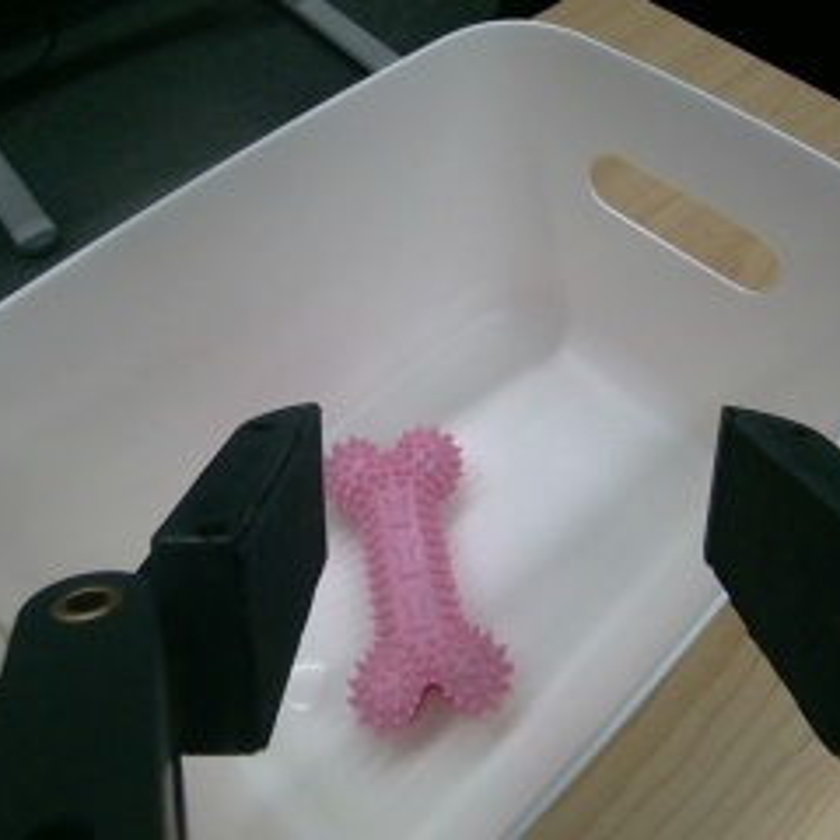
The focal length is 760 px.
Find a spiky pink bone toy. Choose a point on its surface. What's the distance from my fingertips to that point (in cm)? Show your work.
Where the fingertips would meet: at (509, 471), depth ~ 11.4 cm
Spiky pink bone toy: at (432, 652), depth ~ 26.3 cm
Ahead = object depth - fingertip depth = 26.3 - 11.4 = 14.9 cm
Right of the fingertips ~ -1.4 cm
Down from the fingertips ~ 7.3 cm
Distance = sqrt(ahead**2 + right**2 + down**2) = sqrt(14.9**2 + (-1.4)**2 + 7.3**2) = 16.7 cm
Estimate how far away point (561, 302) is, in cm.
35.2
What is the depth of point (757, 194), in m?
0.25
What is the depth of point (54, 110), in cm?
151.8
